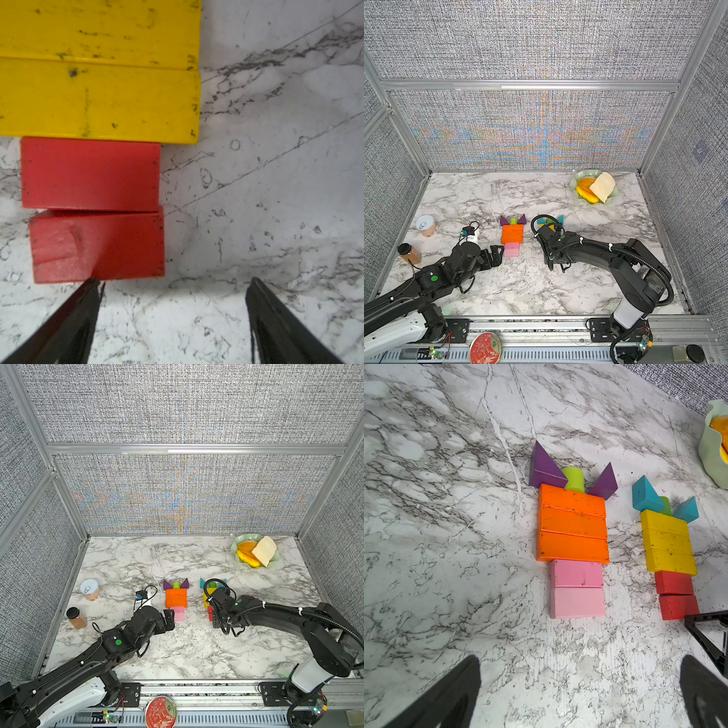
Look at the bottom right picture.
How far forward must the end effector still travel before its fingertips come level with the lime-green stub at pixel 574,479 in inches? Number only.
8.2
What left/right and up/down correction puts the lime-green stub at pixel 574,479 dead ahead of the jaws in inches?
0.1 to the left; 1.8 up
